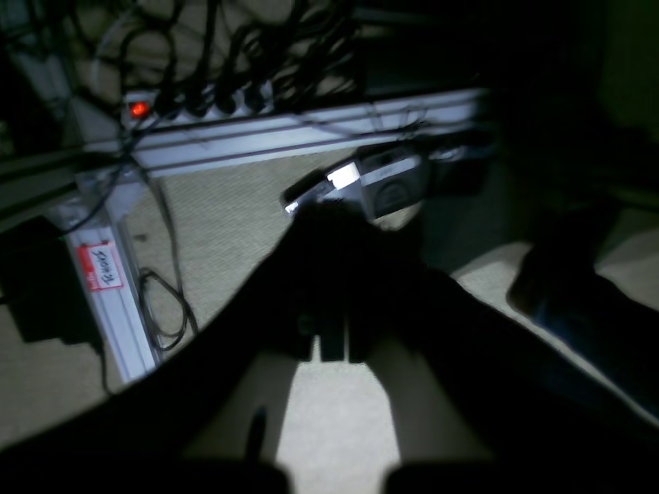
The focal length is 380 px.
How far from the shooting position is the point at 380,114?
59.3 centimetres

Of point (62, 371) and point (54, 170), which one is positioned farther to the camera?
point (62, 371)

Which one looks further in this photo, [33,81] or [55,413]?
[55,413]

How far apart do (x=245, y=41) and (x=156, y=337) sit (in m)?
0.537

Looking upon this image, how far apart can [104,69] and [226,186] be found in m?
0.237

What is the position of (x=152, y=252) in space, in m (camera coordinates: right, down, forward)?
(-0.309, 0.009, 0.668)

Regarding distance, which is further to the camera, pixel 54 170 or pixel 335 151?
pixel 335 151

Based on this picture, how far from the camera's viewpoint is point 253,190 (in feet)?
2.200

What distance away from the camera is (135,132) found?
21.95 inches

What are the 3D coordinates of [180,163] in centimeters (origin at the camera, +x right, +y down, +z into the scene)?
(-22.7, -12.8, 58.3)

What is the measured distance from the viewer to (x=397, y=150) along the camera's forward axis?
0.630m

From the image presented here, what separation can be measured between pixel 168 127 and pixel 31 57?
0.182 metres

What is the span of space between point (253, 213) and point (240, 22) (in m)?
0.299

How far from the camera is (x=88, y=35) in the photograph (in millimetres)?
533

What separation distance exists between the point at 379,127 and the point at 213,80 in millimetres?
264

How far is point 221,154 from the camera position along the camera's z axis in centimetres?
58.8

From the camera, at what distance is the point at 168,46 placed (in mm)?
555

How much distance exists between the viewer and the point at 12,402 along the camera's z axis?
0.749m

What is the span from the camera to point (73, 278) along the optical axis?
0.654 meters

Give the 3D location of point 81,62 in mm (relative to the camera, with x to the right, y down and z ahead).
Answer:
(-351, -263, 540)

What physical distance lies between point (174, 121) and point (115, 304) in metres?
0.327
